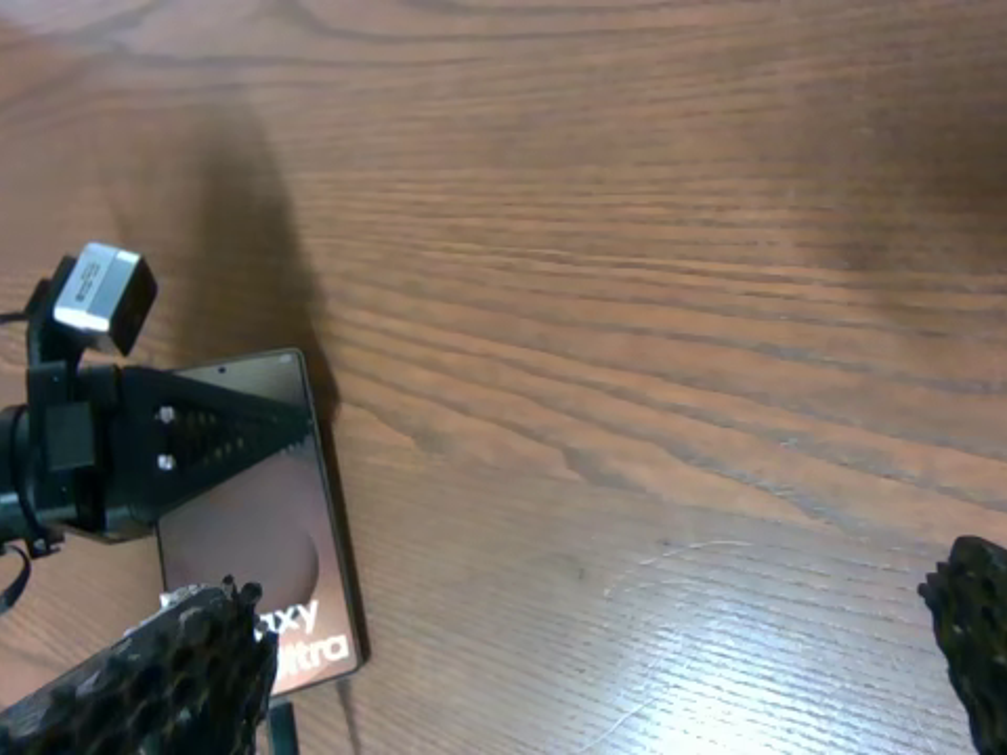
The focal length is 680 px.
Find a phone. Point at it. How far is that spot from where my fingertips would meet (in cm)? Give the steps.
Where the fingertips would meet: pixel (571, 624), depth ≈ 9.5 cm
Phone: pixel (250, 531), depth ≈ 32.5 cm
Ahead = object depth − fingertip depth = 32.5 − 9.5 = 23.0 cm
Right of the fingertips ≈ -15.4 cm
Down from the fingertips ≈ 4.1 cm
Distance = √(ahead² + right² + down²) = √(23.0² + (-15.4)² + 4.1²) = 28.0 cm
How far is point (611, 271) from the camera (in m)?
0.28
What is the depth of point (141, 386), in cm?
28.8
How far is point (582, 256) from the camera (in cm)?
28.8
